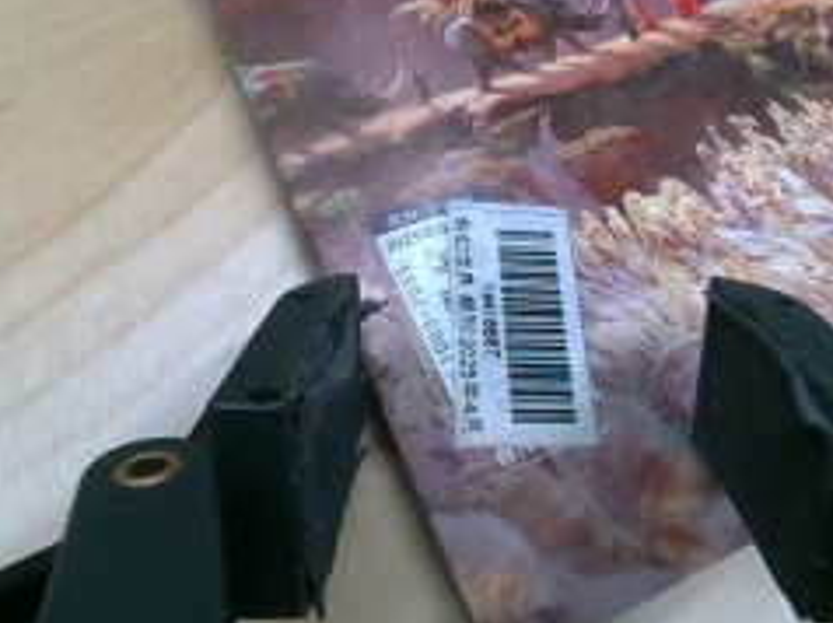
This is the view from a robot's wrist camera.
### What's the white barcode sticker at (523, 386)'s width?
1.6 centimeters

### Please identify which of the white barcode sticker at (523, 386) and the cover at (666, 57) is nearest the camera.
The white barcode sticker

